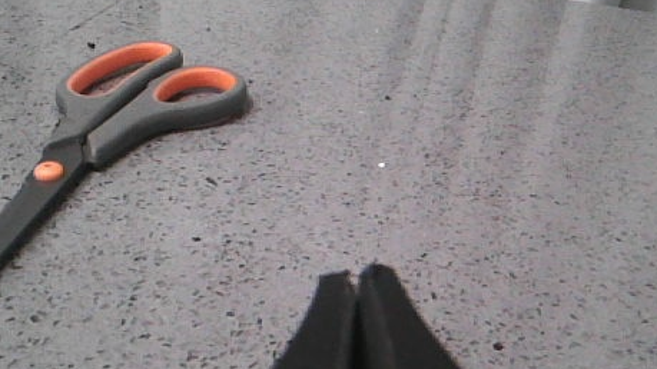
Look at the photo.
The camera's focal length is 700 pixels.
left or right for the scissors at (156, 97) -> left
How far in front of the tool tip does the scissors at (156, 97) sit along the gripper's axis, ignoring sideways offset (inches)? -> 7.9 inches
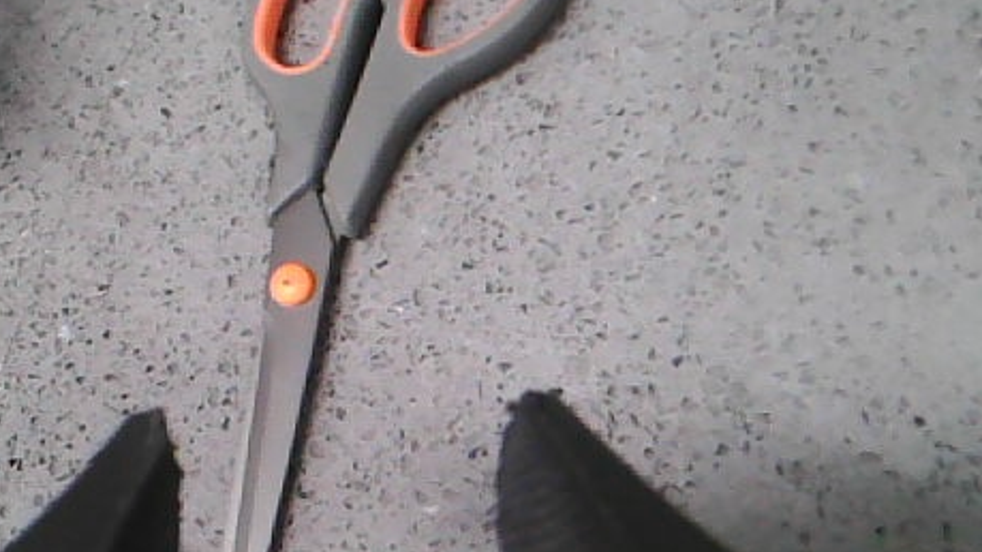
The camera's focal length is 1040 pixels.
How far in front of the tool tip does the scissors at (347, 110) sit along the gripper's axis, ignoring sideways offset (inches)? -> 5.7 inches
